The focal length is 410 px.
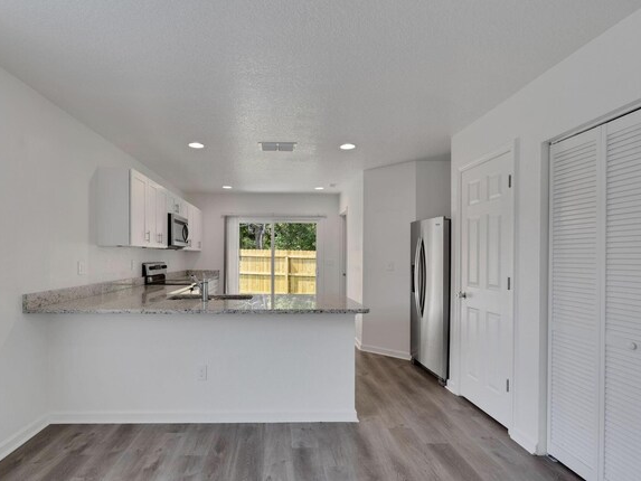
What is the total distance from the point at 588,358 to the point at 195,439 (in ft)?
7.92

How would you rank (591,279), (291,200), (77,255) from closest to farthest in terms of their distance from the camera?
1. (591,279)
2. (77,255)
3. (291,200)

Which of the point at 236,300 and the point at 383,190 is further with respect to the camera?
the point at 383,190

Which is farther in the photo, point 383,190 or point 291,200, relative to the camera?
point 291,200

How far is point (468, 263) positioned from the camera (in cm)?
343

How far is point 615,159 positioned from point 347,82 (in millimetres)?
1504

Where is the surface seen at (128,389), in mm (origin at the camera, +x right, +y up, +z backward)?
(-1408, -1092, -2928)

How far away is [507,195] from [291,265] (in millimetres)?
4802

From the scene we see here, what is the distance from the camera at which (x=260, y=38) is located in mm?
2016

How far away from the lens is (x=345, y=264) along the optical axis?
276 inches

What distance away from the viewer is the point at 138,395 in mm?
2932

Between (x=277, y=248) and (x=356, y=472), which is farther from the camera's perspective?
(x=277, y=248)

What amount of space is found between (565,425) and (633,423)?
1.59 feet

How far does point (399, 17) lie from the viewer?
6.06 ft

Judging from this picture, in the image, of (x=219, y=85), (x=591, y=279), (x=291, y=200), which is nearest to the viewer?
(x=591, y=279)

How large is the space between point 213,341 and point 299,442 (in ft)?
3.05

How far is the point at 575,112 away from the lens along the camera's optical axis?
88.2 inches

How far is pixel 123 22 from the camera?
6.13ft

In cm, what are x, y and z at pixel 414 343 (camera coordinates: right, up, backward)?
(106, -117, -462)

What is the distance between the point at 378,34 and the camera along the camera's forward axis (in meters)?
1.99

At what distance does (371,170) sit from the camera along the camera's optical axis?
16.8 feet

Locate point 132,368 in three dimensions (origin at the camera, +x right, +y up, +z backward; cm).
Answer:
(-138, -94, -293)

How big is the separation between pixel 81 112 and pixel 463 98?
283 centimetres
